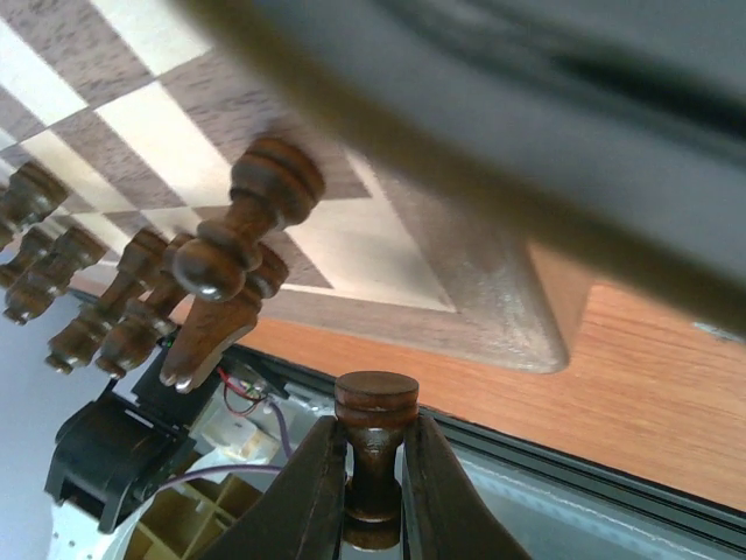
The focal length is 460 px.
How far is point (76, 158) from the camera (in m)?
0.125
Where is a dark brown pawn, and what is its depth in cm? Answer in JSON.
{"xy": [275, 181], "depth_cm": 7.5}
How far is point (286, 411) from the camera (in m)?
0.487
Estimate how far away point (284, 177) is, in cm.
7.5
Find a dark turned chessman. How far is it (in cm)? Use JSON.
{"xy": [74, 347], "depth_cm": 13.3}
